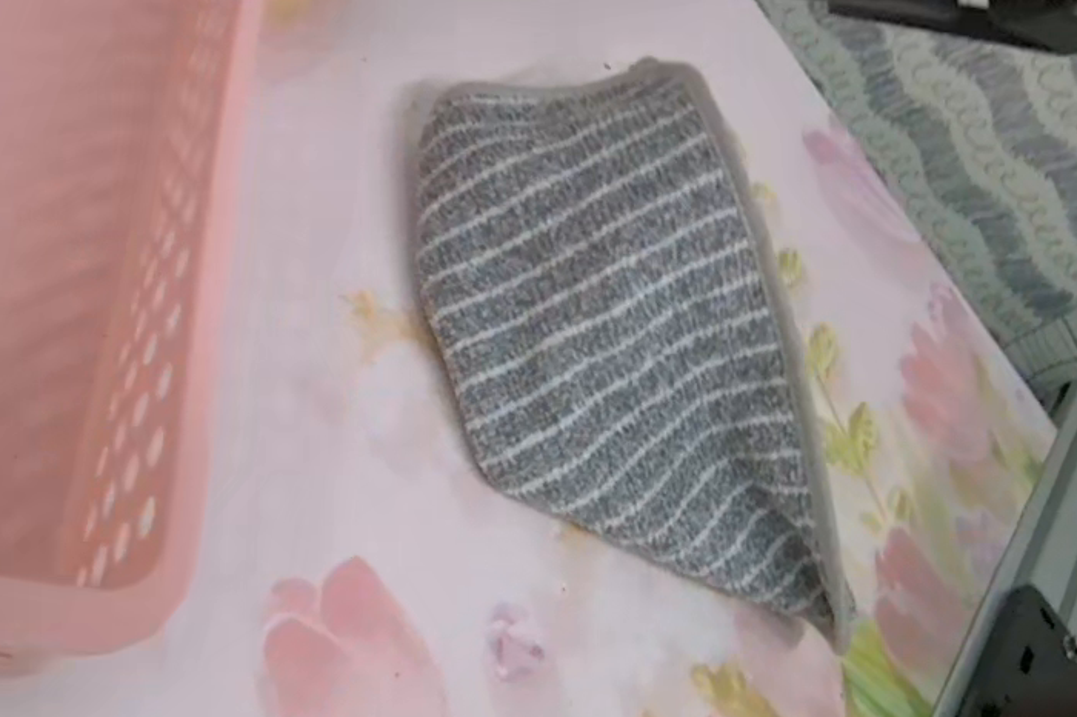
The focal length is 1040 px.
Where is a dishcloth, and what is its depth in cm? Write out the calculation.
Position in the image: (600, 323)
Endpoints: (557, 84), (657, 567)
Size in the image = √((657 - 557)² + (567 - 84)²) = 493 px
Physical size ≈ 19.9 cm
Distance = focal length · physical size / size in the image = 1040 · 19.9 / 493 = 42.0 cm
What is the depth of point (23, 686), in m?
0.248
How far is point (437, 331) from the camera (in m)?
0.367
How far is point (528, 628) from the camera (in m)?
0.340
